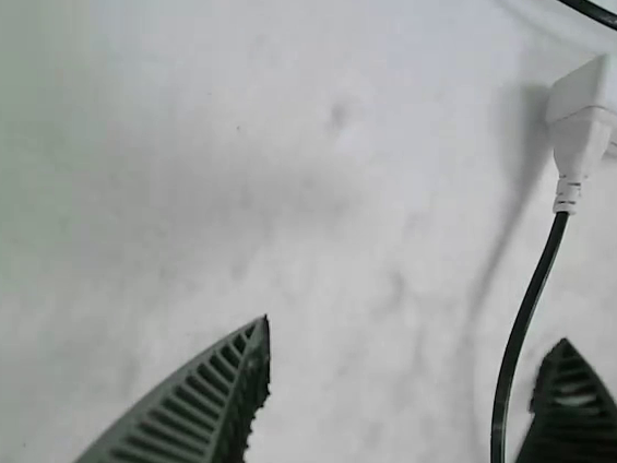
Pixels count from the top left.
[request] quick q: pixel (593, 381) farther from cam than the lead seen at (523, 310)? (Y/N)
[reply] N
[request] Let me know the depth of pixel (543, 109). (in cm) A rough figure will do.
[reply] About 21 cm.
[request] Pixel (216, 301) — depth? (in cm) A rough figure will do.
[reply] Around 17 cm.
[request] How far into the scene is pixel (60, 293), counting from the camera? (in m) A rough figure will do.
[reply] 0.16 m or so.
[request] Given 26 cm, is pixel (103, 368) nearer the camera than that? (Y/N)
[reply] Y
